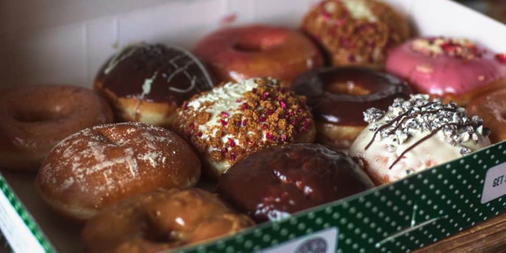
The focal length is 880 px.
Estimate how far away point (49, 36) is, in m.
0.61
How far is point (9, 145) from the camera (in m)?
0.51
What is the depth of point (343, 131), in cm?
56.3
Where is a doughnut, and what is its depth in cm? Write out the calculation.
Location: (114, 167)
Endpoints: (36, 185), (192, 150)
Size in pixels = √((192 - 36)² + (185 - 150)²) = 160 px
Actual size ≈ 8.7 cm
Depth = focal length · actual size / size in pixels = 880 · 8.7 / 160 = 47.8 cm
